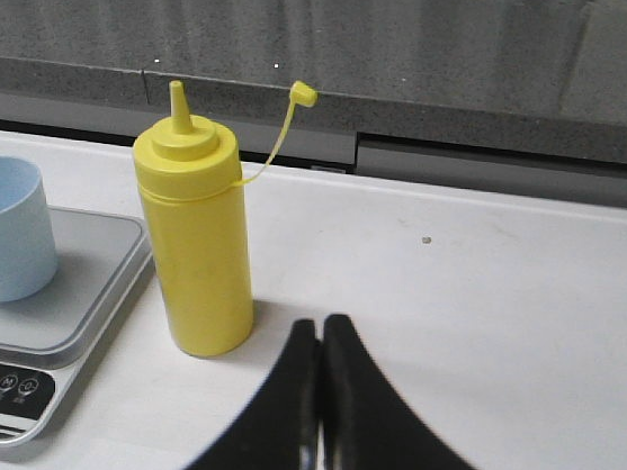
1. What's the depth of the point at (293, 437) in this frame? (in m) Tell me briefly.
Approximately 0.073 m.
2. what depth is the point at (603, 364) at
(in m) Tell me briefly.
I'd say 0.408 m.
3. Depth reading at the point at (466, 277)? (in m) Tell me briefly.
It's roughly 0.476 m from the lens.
